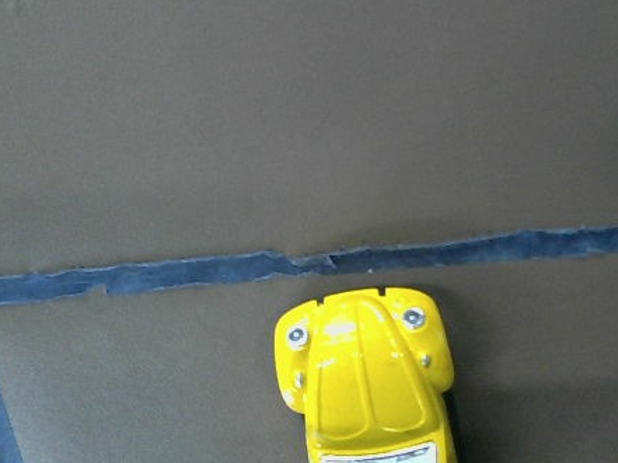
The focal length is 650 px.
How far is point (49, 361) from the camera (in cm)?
20.3
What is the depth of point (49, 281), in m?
0.20
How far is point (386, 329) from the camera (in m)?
0.17
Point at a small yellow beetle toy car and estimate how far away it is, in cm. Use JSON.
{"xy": [362, 358], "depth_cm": 16.9}
